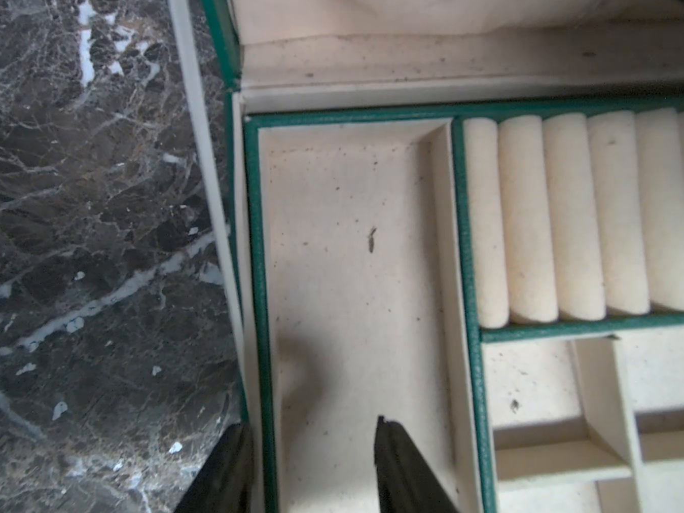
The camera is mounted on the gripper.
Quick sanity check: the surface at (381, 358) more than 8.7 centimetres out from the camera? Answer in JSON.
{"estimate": true}
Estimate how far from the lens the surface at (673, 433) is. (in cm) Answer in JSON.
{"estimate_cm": 12.9}
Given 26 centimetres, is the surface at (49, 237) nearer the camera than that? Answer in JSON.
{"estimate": true}
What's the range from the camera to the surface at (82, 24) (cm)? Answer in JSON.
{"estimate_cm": 14.9}
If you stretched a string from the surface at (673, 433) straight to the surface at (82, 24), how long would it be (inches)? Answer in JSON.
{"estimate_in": 11.3}
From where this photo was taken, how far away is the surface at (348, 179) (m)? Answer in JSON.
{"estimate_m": 0.125}
